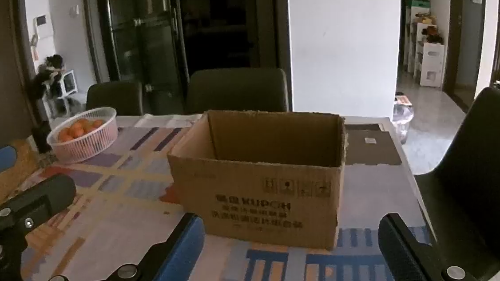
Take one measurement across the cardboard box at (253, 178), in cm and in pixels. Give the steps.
Real size ≈ 20.6 cm
Edge pixels: (249, 240), (259, 112)
Size in the image = √((259 - 249)² + (240 - 112)²) = 128 px
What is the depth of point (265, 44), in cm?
163.3
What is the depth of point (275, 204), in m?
0.35
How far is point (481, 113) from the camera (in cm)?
67.9
